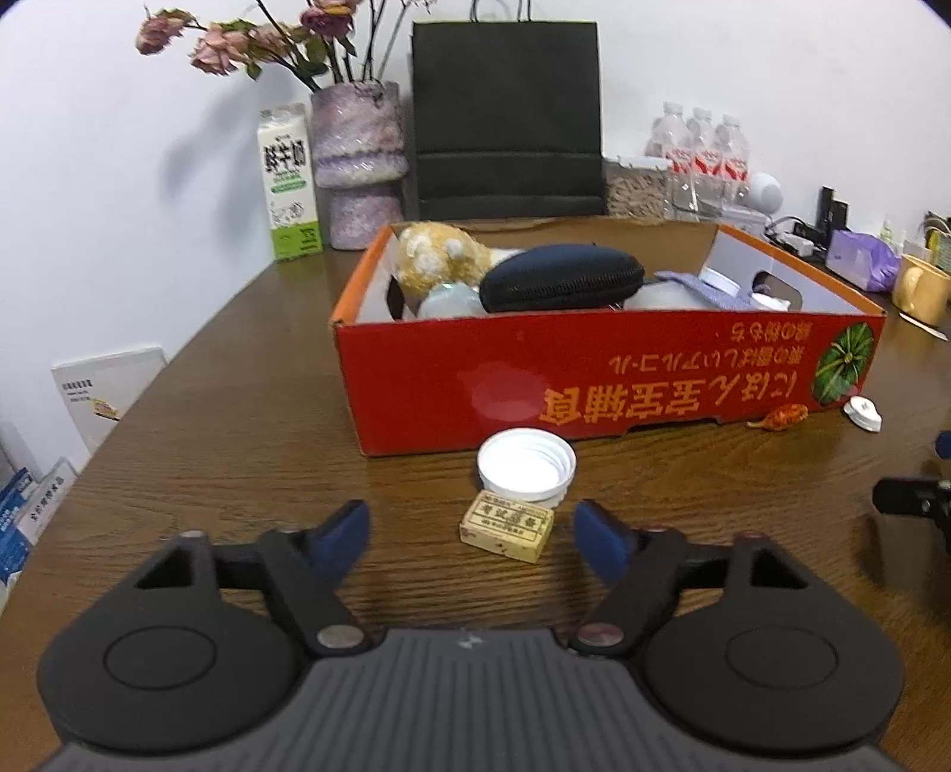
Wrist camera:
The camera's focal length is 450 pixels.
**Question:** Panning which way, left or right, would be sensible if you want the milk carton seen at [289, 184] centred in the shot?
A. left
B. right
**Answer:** A

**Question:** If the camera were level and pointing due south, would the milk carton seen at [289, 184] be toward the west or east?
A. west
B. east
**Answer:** B

